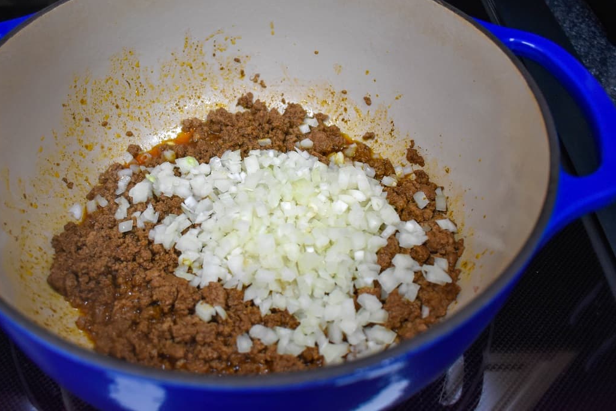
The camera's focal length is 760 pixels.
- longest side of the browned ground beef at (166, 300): 211 mm.
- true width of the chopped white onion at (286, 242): 127 mm.
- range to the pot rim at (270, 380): 282 mm.
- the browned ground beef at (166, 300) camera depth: 403 mm.
